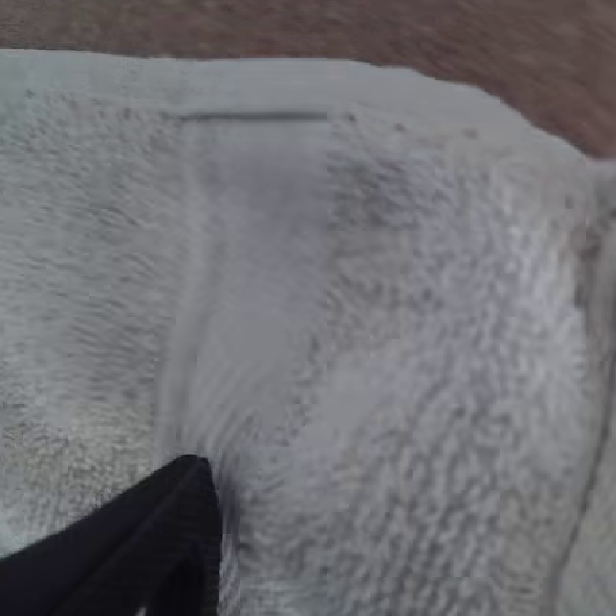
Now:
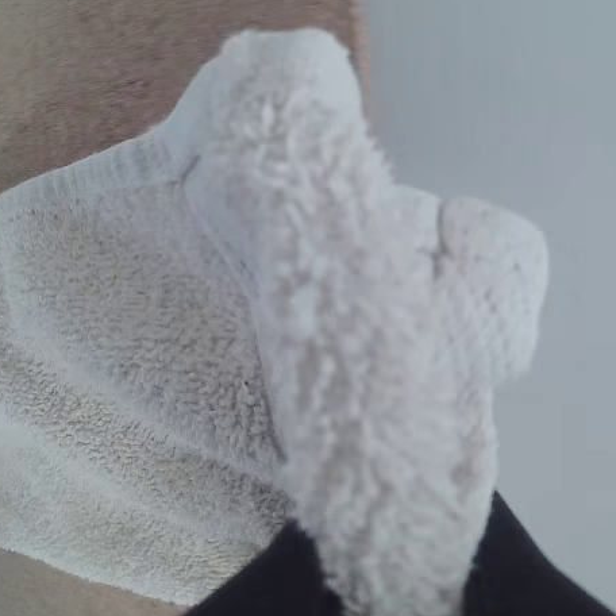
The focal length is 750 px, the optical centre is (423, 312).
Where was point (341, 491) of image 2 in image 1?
moved
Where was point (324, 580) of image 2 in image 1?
on the gripper
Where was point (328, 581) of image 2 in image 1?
on the gripper
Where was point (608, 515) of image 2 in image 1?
out of view
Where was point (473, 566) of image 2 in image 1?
on the gripper
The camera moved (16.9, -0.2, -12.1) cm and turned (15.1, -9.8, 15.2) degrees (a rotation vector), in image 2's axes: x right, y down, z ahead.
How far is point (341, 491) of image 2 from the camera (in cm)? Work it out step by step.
Match in image 1: it moved, so can't triangulate
Depth by eye ≈ 8.0 cm
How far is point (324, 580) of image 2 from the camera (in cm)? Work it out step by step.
Match in image 1: it moves with the camera, so can't triangulate
Depth by eye ≈ 6.0 cm
